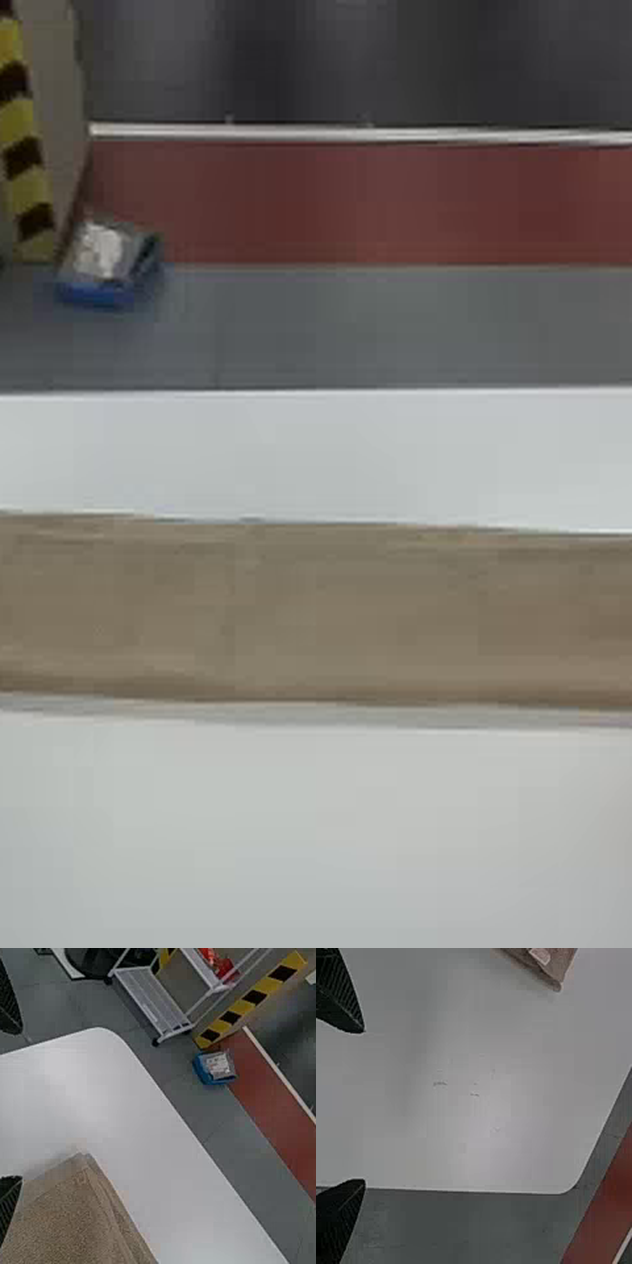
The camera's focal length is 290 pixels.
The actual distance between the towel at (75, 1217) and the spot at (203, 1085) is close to 1730 millimeters.
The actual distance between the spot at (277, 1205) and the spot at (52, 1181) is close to 1835 millimeters.
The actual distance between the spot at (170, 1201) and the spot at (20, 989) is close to 1445 millimeters.
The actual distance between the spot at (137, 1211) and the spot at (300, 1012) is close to 4572 millimeters.
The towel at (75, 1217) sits 244 millimeters from the camera.
